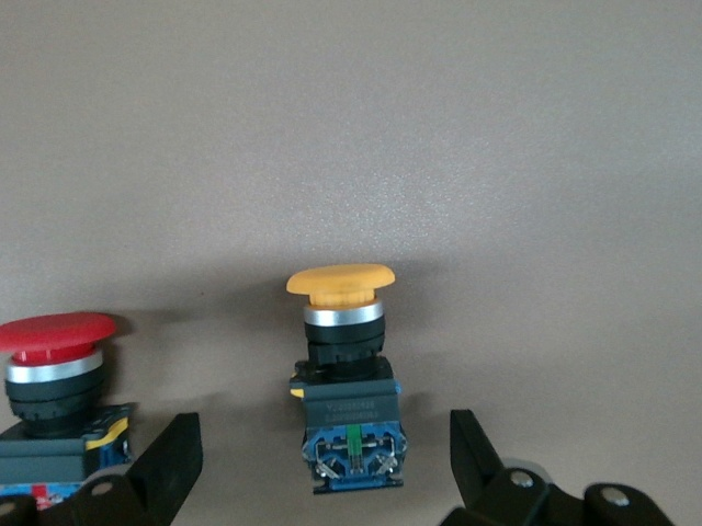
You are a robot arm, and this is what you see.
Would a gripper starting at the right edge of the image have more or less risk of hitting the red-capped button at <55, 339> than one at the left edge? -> Less
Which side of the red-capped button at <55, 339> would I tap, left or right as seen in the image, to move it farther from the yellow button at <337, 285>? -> Right
